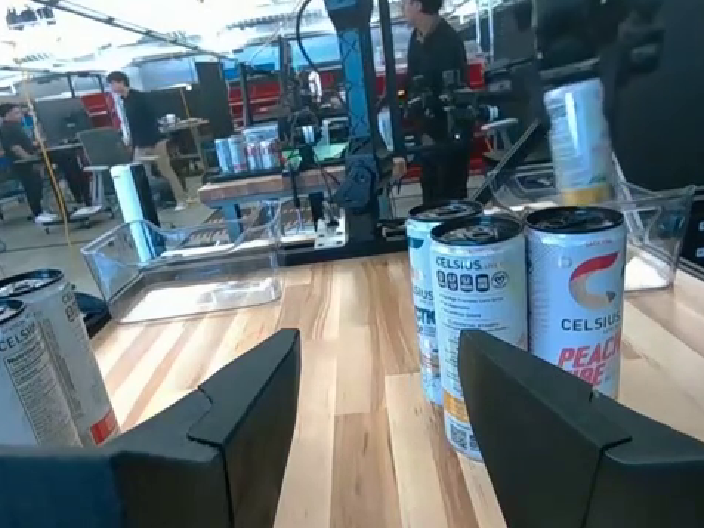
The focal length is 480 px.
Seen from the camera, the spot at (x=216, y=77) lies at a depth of 3.684 metres.
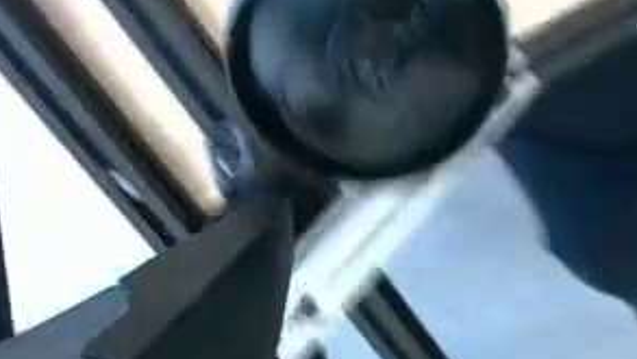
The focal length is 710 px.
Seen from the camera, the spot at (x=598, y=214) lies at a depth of 0.320 metres.
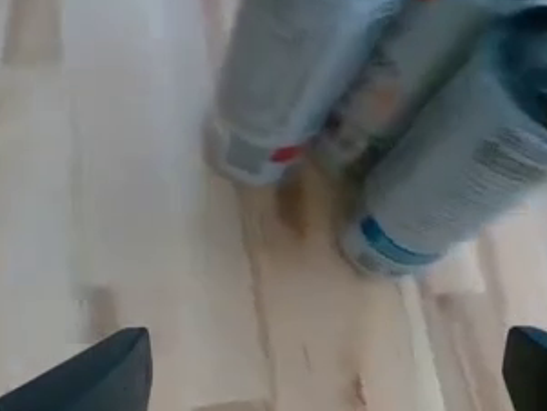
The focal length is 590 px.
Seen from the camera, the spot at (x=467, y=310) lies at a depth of 0.330 metres.
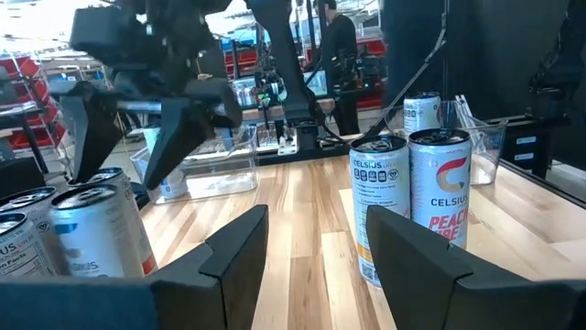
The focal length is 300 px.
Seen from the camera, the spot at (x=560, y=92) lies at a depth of 0.697 metres.
